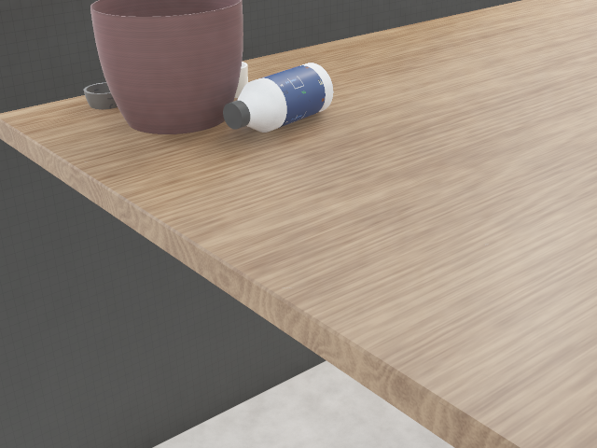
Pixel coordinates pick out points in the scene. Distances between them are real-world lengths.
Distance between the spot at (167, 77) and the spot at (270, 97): 12 cm
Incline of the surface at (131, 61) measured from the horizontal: 85 deg
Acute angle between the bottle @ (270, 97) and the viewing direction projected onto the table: 42 deg
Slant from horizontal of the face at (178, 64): 85 deg
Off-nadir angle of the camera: 64 deg
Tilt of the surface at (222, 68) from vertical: 9 deg
